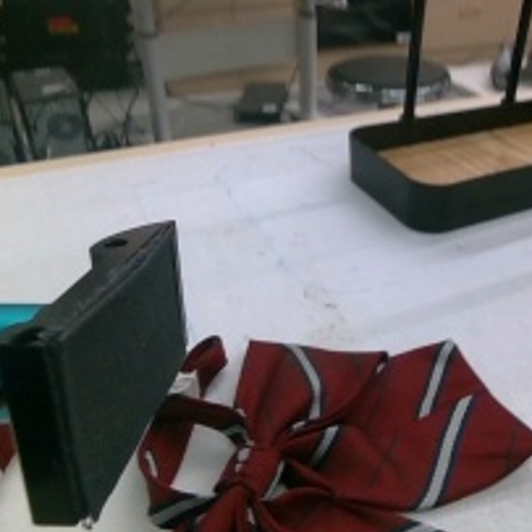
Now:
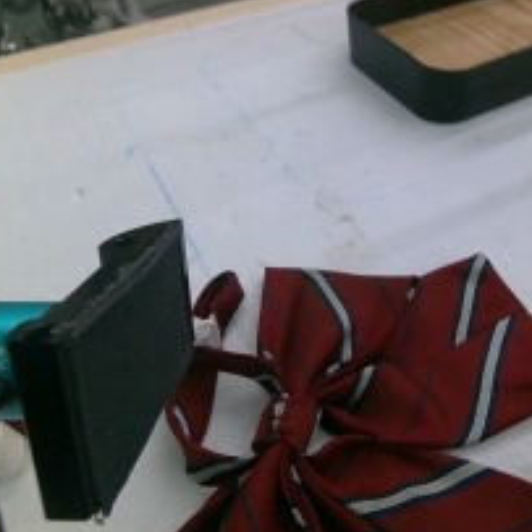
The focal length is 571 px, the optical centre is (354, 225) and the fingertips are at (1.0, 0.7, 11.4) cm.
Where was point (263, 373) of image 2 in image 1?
[234, 425]
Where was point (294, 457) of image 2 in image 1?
[252, 500]
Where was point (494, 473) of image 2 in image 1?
out of view
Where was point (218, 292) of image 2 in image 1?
[203, 353]
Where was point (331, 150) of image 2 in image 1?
[324, 249]
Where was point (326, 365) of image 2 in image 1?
[293, 421]
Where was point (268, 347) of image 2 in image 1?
[242, 404]
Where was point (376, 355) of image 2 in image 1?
[341, 417]
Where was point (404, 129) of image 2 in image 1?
[392, 236]
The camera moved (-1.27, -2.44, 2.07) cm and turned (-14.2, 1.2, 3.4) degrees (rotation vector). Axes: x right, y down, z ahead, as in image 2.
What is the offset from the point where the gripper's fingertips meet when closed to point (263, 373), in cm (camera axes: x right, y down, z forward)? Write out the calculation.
Same point in image 1: (234, 425)
Lens distortion: small
Without the rotation = (234, 425) rotated by (14.2, -1.2, -3.4) degrees = (236, 283)
Parallax in y = 283 - 373 = -90 px
Pixels from centre = 283 - 225 = 58 px
Depth = (focal length · move down - pixels from centre · move ahead) / parallax = (571 · (-2.44) - 58 · 2.07) / (-90) = (-1393.24 - 120.06) / (-90) = -1513.3 / (-90) = 16.8 cm
Right of the camera = (x - centre x) · depth / focal length = (263 - 354) · 16.8 / 571 = -2.7 cm
Down from the camera = (y - centre y) · depth / focal length = (373 - 225) · 16.8 / 571 = 4.4 cm
Offset = (right, down, depth) - fingertips = (-2.7, 4.4, 16.8) - (1.0, 0.7, 11.4) = (-3.7, 3.7, 5.4) cm
Between the fingers? no
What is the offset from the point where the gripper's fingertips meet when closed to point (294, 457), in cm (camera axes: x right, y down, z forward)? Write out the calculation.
Same point in image 1: (252, 500)
Lens distortion: small
Without the rotation = (252, 500) rotated by (14.2, -1.2, -3.4) degrees = (260, 347)
Parallax in y = 347 - 457 = -110 px
Pixels from centre = 347 - 225 = 122 px
Depth = (focal length · move down - pixels from centre · move ahead) / parallax = (571 · (-2.44) - 122 · 2.07) / (-110) = (-1393.24 - 252.54) / (-110) = -1645.78 / (-110) = 15.0 cm
Right of the camera = (x - centre x) · depth / focal length = (294 - 354) · 15.0 / 571 = -1.6 cm
Down from the camera = (y - centre y) · depth / focal length = (457 - 225) · 15.0 / 571 = 6.1 cm
Offset = (right, down, depth) - fingertips = (-1.6, 6.1, 15.0) - (1.0, 0.7, 11.4) = (-2.6, 5.4, 3.6) cm
Between the fingers? no
